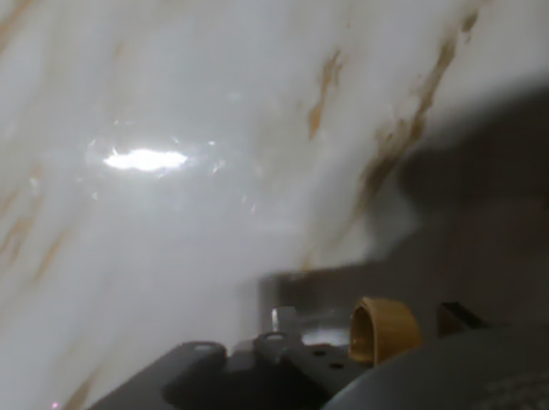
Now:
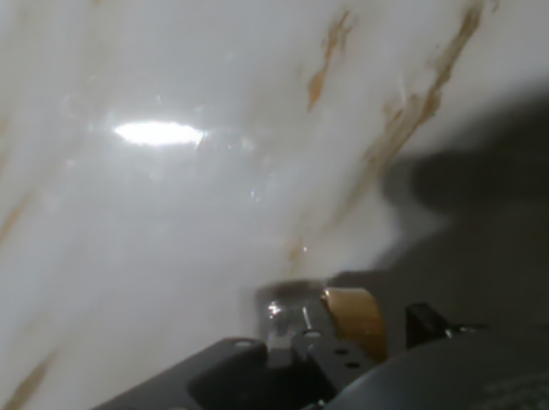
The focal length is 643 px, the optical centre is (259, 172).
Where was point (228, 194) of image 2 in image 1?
[243, 218]
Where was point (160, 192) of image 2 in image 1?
[181, 220]
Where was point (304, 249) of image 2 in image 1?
[314, 260]
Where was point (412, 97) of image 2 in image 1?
[400, 122]
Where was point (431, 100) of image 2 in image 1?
[417, 124]
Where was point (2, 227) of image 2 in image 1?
[41, 260]
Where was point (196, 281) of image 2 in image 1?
[218, 297]
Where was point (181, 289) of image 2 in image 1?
[206, 306]
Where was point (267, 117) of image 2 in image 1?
[273, 147]
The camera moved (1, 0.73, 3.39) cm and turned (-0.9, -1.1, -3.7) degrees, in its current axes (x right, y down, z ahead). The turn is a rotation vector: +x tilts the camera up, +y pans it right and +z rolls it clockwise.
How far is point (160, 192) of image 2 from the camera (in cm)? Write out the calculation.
In image 1: (181, 220)
Lens distortion: small
With the camera's turn undone = (181, 220) rotated by (0.9, 1.1, 3.7) degrees = (191, 205)
Shift in x = 191 − 160 = 31 px
Pixels from centre = 191 − 259 = -68 px
Depth = (focal length × move right − pixels from centre × move ahead) ÷ shift = (643 × 1 − (-68) × 3.39) ÷ 31 = (643 − (-230.52)) ÷ 31 = 873.52 ÷ 31 = 28.2 cm
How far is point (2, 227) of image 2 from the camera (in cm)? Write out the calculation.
In image 1: (41, 260)
Lens distortion: small
With the camera's turn undone = (41, 260) rotated by (0.9, 1.1, 3.7) degrees = (50, 235)
Shift in x = 50 − 2 = 48 px
Pixels from centre = 50 − 259 = -209 px
Depth = (focal length × move right − pixels from centre × move ahead) ÷ shift = (643 × 1 − (-209) × 3.39) ÷ 48 = (643 − (-708.51)) ÷ 48 = 1351.51 ÷ 48 = 28.2 cm
